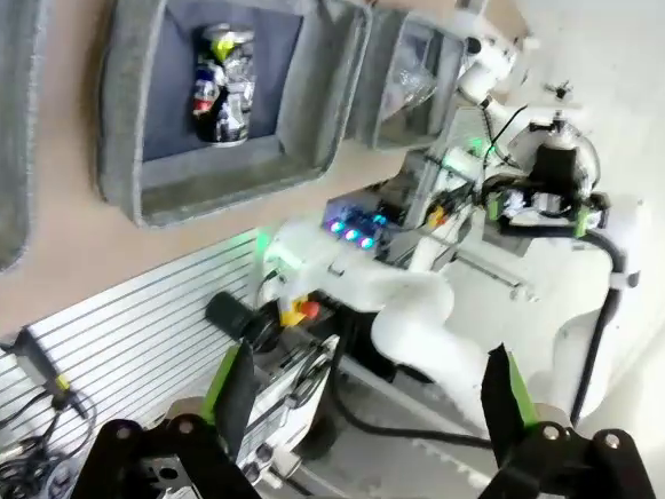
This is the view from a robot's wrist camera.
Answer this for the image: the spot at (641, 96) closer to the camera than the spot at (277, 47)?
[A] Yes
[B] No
B
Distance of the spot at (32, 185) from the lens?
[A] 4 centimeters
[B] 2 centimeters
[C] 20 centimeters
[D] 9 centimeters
C
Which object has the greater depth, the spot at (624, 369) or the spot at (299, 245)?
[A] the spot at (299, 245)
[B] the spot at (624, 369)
B
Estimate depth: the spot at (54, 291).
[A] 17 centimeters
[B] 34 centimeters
B
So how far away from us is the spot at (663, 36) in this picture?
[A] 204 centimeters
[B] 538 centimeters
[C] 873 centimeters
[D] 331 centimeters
A
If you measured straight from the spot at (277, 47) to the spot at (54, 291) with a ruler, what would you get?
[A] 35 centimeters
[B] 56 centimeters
A
